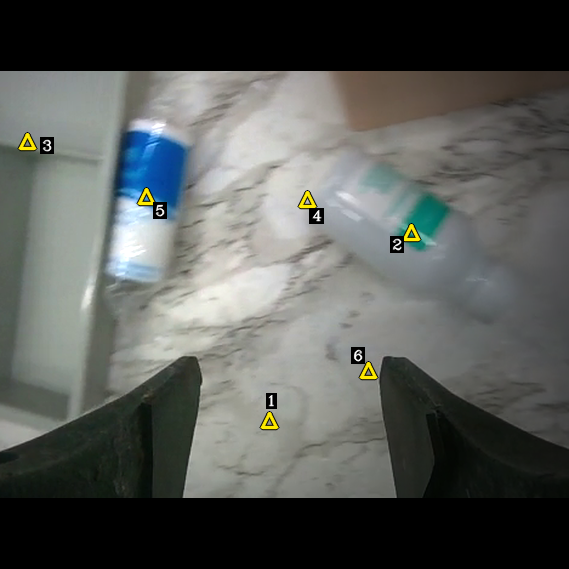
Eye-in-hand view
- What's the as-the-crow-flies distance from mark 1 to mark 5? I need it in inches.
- Around 5 inches.
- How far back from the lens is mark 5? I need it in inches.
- 10 inches.
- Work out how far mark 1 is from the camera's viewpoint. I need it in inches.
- About 11 inches from the camera.
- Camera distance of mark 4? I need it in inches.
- Roughly 10 inches from the viewpoint.
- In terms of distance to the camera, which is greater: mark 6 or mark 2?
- I think mark 6.
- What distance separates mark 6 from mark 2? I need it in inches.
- Somewhere around 3 inches.
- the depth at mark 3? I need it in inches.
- It's 12 inches away.
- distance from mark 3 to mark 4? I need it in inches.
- Approximately 7 inches.
